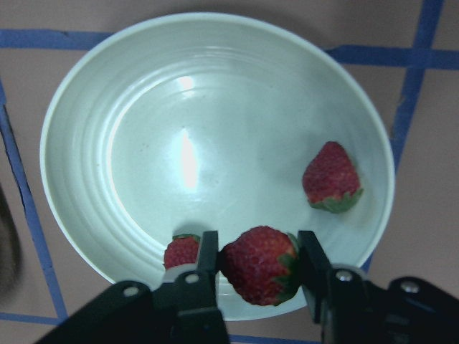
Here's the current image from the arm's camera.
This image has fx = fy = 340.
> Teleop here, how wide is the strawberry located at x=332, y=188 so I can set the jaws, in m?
0.029
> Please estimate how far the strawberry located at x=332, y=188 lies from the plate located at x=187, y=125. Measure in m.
0.087
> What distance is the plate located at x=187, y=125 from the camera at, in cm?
19.2
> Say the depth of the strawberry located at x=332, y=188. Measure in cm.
17.5
